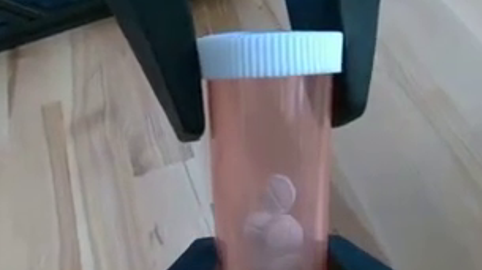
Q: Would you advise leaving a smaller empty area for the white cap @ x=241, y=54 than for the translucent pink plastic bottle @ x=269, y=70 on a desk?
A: Yes
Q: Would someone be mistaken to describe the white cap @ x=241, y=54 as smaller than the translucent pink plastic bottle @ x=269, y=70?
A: No
